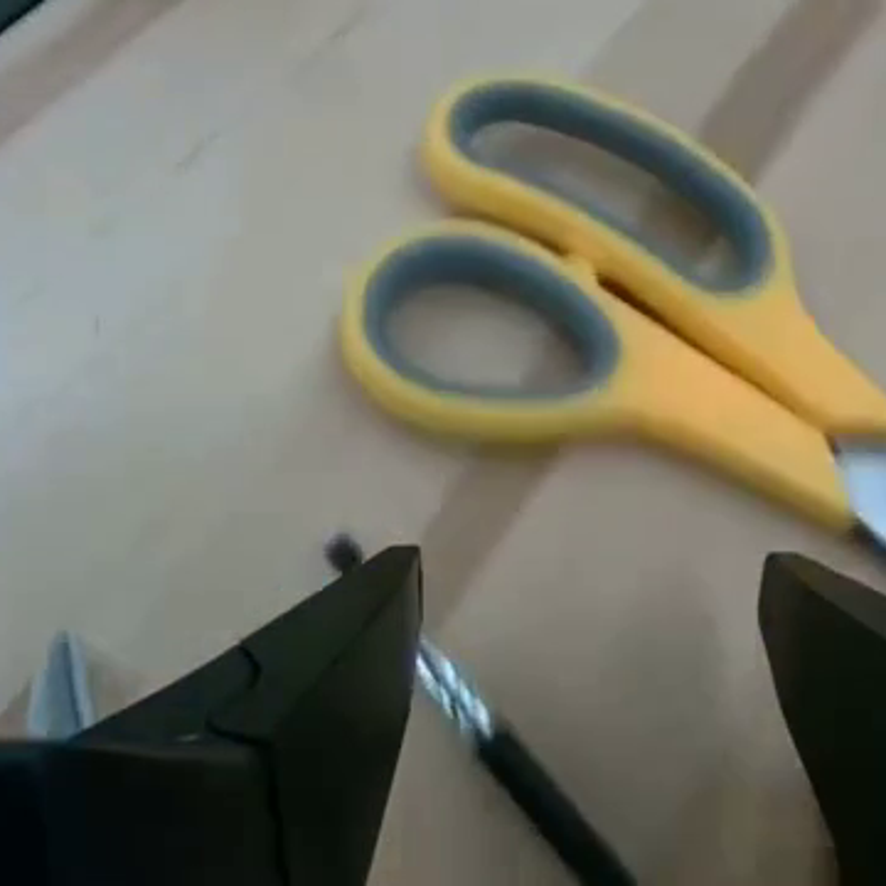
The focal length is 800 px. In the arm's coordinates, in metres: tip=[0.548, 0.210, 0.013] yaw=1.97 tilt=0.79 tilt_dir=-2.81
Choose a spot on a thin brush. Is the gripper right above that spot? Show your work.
Thin brush: pixel (518, 769)
Spot straight below the gripper: (578, 611)
Error right in the image ~ -0.010 m
Error up in the image ~ -0.023 m
Image right, in the arm's axes = (cos(yaw), sin(yaw)) = (cos(1.97), sin(1.97)) = (-0.389, 0.921)
Image up, in the arm's axes = (-sin(yaw), cos(yaw)) = (-0.921, -0.389)
Move = error right * image right + error up * image up = -0.010 * (-0.389, 0.921) + (-0.023) * (-0.921, -0.389) = (0.025, 0.000) m
New position = tip + move = (0.548, 0.210) + (0.025, 0.000) = (0.573, 0.210) m
Length of the move = sqrt(0.025**2 + 0.000**2) = 0.025 m
Lined up (within 0.02 m)? 0.025 >= 0.02, so no
